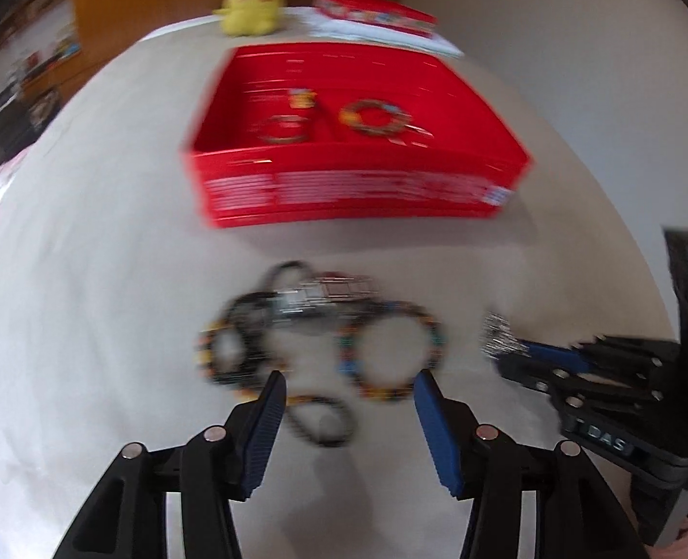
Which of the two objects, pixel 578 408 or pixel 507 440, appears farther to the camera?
pixel 578 408

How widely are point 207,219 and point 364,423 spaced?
6.87 inches

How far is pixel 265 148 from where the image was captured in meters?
0.151

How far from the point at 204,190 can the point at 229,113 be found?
126 mm

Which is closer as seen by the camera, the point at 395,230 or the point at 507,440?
the point at 507,440

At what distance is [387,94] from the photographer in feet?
1.078

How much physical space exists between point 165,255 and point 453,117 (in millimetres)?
318

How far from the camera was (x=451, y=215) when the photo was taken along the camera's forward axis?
23.1 centimetres

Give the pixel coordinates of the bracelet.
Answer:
(437, 337)

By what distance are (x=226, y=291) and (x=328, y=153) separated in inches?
4.09

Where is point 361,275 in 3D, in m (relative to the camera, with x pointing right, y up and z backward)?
(0.011, 0.002, -0.192)

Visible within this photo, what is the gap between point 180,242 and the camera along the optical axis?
190mm

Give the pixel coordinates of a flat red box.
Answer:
(374, 13)

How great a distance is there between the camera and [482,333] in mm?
183

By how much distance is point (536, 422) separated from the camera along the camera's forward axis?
0.155 meters

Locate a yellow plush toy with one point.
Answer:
(253, 4)

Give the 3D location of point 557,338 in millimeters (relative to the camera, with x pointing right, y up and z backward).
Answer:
(171, -44, -190)

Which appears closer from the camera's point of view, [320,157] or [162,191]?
[320,157]

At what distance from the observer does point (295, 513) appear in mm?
117

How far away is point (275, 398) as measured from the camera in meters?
0.101

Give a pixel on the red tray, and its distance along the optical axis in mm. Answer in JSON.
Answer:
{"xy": [350, 197], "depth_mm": 198}
